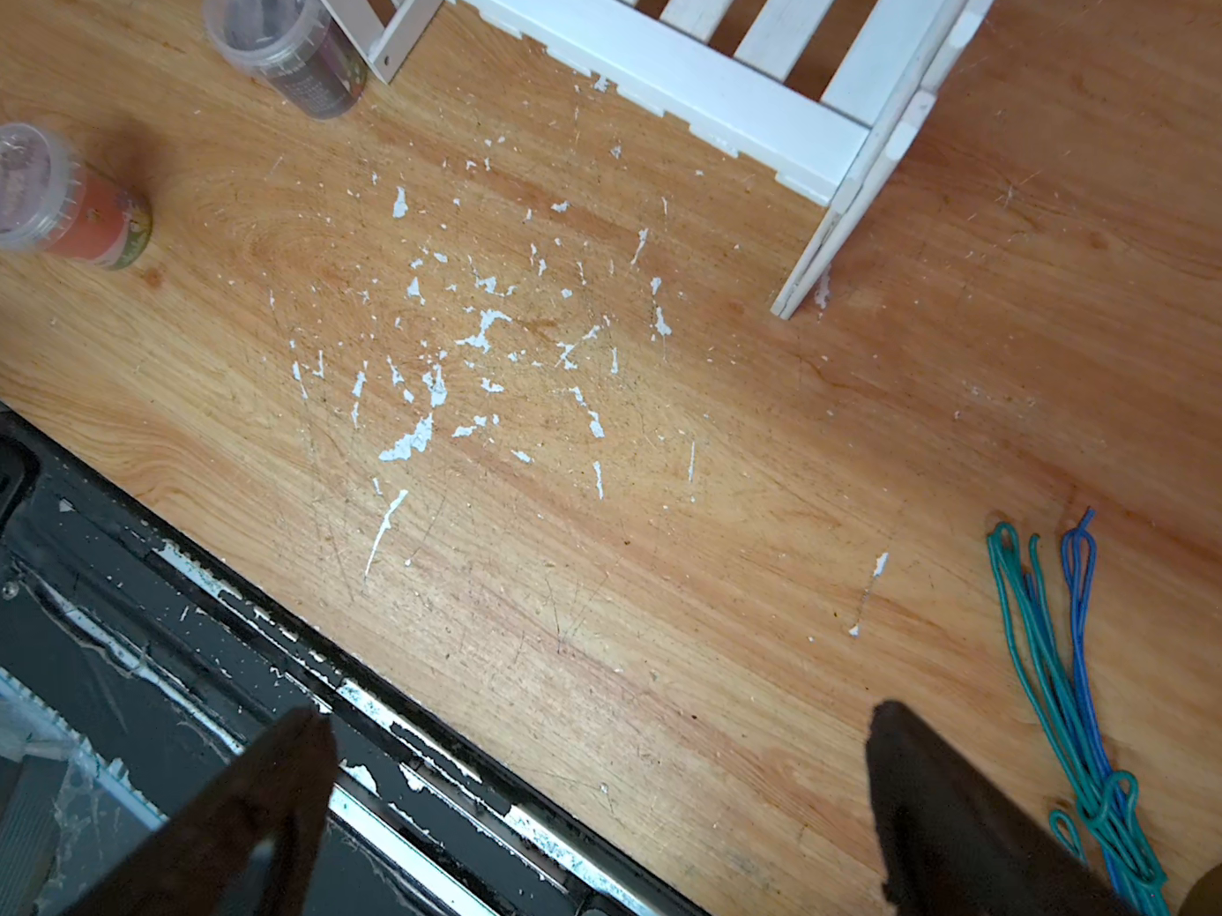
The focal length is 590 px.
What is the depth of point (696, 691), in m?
0.303
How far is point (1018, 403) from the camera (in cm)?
29.9
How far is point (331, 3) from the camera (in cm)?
32.3
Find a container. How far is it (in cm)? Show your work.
Position in the image: (273, 33)
Endpoints: (238, 67), (324, 8)
Span in the image = √((324 - 238)² + (67 - 8)²) = 104 px
True span ≈ 5.6 cm
Distance from the camera = focal length × true span / span in the image = 590 × 5.6 / 104 = 31.8 cm
